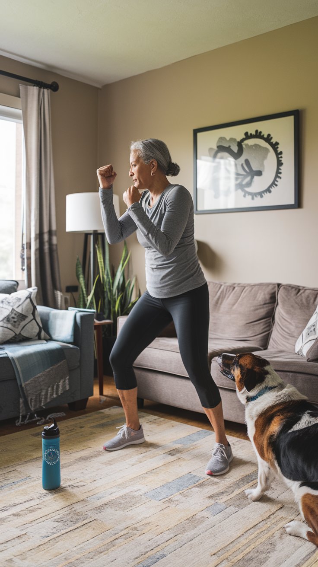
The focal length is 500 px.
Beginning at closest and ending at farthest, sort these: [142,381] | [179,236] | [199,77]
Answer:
[179,236] → [142,381] → [199,77]

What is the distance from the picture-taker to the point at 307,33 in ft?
10.9

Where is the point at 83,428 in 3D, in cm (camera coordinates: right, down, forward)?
(-43, 83, 284)

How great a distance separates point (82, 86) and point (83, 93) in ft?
0.21

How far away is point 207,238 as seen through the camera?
155 inches

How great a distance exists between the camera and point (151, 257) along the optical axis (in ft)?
7.64

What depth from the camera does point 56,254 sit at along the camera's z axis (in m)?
4.15

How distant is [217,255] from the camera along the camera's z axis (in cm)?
389

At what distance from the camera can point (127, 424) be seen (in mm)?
2574

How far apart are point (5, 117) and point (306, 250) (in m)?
2.56

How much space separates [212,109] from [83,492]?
2965 mm

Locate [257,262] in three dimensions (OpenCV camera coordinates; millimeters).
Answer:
(727, -158, 3674)

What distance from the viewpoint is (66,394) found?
3.08 meters

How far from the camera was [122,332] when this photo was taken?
239 centimetres

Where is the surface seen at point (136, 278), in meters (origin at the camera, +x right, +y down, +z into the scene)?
(-0.20, -0.04, 4.45)

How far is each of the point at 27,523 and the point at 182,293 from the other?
43.4 inches

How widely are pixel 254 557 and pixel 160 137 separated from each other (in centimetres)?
342

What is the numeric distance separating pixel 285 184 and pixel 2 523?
2714 millimetres

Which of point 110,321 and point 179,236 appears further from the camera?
point 110,321

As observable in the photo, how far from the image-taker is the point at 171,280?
2.25 meters

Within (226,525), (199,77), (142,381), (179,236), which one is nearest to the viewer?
(226,525)

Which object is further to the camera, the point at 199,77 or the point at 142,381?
the point at 199,77

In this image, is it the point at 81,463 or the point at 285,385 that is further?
the point at 81,463
